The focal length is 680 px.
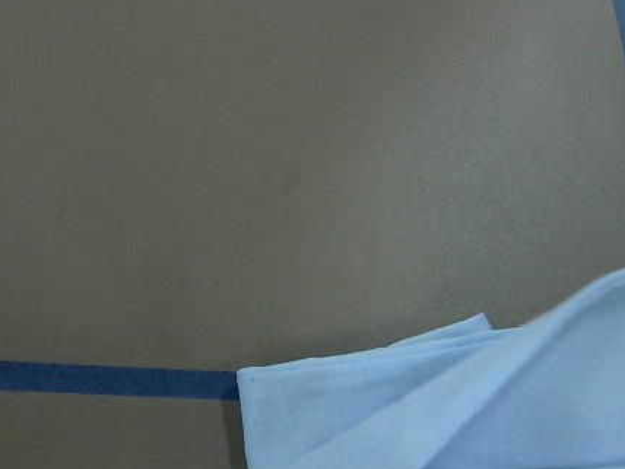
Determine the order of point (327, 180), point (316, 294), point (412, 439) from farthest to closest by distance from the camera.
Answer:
point (327, 180)
point (316, 294)
point (412, 439)

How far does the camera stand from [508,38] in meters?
0.334

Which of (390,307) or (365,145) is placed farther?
(365,145)

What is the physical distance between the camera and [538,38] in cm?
33.7

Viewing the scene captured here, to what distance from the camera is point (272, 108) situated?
0.971 ft

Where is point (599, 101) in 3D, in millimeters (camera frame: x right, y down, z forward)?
(139, -65, 327)

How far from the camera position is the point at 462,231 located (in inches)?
11.24

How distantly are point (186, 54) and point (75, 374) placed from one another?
14.5 cm

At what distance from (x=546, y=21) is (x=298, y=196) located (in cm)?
16.8

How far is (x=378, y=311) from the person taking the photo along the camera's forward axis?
26.5 cm

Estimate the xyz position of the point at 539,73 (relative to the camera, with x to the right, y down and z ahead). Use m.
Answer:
(0.111, -0.078, 0.328)

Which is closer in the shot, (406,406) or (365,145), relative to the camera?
(406,406)

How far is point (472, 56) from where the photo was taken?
12.82 inches

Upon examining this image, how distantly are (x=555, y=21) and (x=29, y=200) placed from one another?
26.5 cm

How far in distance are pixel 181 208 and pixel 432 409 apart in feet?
0.403

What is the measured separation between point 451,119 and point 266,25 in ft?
0.315

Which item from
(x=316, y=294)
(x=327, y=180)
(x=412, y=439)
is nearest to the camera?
(x=412, y=439)

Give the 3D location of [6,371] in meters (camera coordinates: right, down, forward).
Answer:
(-0.105, 0.047, 0.235)

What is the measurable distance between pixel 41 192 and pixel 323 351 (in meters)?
0.125

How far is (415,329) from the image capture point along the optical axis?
10.37 inches

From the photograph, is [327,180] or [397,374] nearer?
[397,374]

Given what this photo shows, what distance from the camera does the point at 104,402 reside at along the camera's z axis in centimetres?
23.6

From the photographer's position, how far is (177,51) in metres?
0.301
